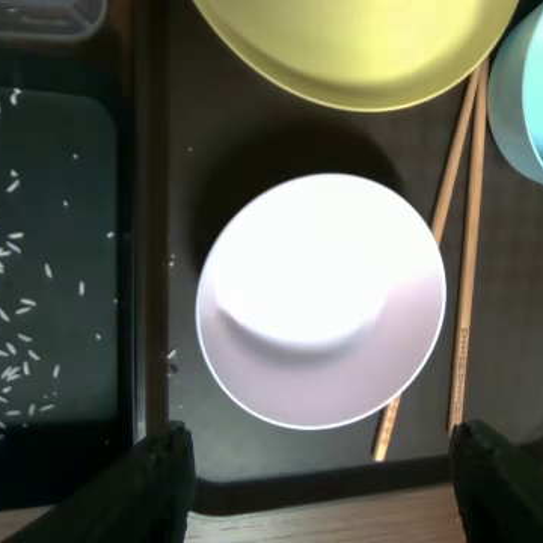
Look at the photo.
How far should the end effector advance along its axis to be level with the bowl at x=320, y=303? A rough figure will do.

6 inches

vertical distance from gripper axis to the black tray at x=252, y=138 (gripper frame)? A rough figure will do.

Up by 1 inch

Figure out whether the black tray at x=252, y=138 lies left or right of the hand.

Left

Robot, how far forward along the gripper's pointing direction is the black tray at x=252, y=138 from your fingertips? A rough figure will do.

7 inches

